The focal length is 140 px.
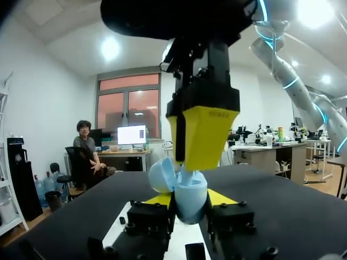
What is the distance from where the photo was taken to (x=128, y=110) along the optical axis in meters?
2.896

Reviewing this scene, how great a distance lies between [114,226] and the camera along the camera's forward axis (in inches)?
7.53

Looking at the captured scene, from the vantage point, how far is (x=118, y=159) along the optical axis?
219.8 cm

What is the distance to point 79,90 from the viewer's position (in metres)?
2.547

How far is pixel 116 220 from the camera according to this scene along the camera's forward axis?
0.215 meters

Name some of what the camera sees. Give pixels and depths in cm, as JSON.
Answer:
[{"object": "case", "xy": [189, 191], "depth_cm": 8.3}]

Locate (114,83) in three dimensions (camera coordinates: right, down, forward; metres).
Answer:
(-1.403, -1.104, 2.969)

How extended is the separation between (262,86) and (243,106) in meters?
0.785

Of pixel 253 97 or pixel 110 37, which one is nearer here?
pixel 110 37

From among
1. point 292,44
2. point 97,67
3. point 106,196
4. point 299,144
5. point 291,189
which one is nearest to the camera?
point 291,189

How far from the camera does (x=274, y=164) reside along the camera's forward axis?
1.279m

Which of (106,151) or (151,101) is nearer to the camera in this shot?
(106,151)

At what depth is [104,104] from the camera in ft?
9.638

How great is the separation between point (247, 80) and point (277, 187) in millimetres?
3035

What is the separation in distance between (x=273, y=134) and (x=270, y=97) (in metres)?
1.246

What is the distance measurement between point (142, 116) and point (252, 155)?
2224mm

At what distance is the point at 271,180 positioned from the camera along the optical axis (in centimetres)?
35.7

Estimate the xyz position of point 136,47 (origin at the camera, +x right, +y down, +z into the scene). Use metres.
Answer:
(-0.669, -1.433, 2.094)
